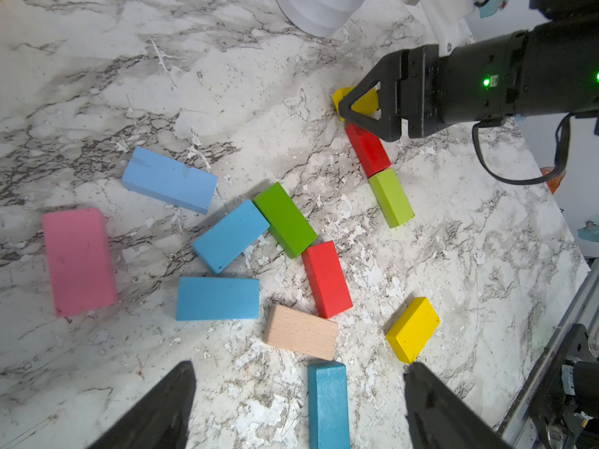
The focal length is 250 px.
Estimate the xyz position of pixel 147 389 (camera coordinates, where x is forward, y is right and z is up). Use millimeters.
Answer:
(165, -101, -103)

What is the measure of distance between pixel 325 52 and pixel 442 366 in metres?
0.371

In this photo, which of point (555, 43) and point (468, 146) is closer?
point (555, 43)

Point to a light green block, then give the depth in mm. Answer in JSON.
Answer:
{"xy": [391, 199], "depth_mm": 280}

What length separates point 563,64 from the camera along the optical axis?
0.469 feet

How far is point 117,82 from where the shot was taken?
0.205 meters

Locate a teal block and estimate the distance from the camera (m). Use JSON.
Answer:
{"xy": [327, 405], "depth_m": 0.199}

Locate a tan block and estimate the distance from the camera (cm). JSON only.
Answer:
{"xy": [301, 330], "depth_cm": 20.4}

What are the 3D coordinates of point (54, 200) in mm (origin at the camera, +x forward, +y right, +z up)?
(169, -166, 15)

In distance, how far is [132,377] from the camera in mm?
163

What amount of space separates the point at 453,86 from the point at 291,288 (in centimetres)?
19.5

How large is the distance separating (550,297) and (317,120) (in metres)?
0.454

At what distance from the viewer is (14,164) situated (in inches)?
6.50

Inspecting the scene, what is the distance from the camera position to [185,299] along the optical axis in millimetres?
175

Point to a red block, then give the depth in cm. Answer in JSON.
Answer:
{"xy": [367, 150], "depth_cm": 28.4}

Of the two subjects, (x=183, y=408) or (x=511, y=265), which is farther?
(x=511, y=265)

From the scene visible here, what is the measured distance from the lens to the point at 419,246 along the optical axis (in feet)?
0.996

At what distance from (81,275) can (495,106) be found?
0.945ft

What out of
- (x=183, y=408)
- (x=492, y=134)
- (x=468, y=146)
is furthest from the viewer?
(x=492, y=134)

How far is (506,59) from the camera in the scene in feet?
0.533

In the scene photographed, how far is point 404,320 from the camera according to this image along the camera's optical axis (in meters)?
0.254
